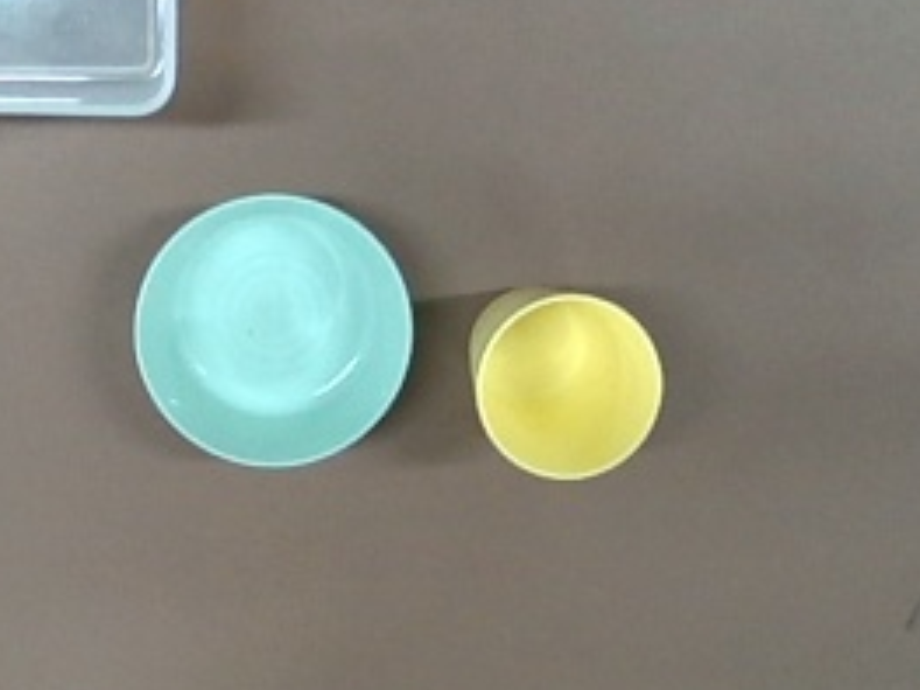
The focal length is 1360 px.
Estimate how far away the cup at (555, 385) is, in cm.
56.1
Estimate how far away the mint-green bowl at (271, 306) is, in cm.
60.8
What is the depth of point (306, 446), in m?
0.61
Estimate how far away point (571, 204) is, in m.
0.62
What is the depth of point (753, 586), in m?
0.66
